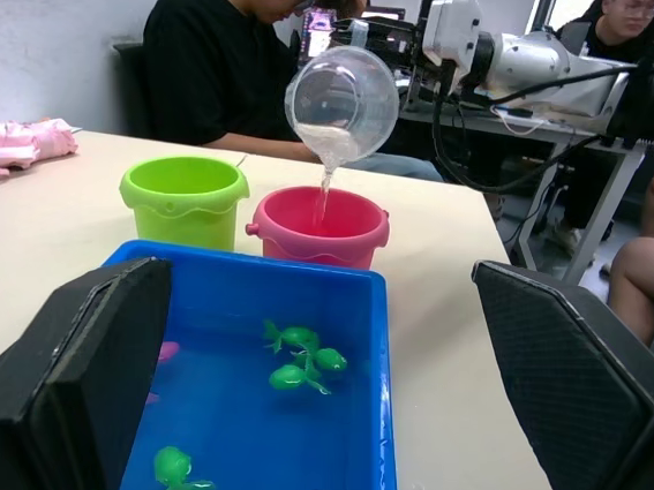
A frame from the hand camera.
**Question:** What is the Euclidean distance between the point at (366, 259) and the point at (426, 352) in cm? Roughly is fine. Answer in JSON.
**Answer:** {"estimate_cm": 9}

**Question:** For this image, determine the depth of the point at (586, 446). Report lengths in cm. Roughly is fine. Answer in JSON.
**Answer:** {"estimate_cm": 7}

**Question:** I want to know how far the point at (20, 51) is from the camera. Report lengths in cm. Roughly is fine. Answer in JSON.
**Answer:** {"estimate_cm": 71}

**Question:** The point at (366, 259) or the point at (170, 75): which one is nearer the camera? Answer in JSON.
**Answer:** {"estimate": "point at (366, 259)"}

**Question:** How far off is the point at (258, 338) from the point at (323, 323) in cm? Roughly is fine. Answer in JSON.
**Answer:** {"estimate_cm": 5}

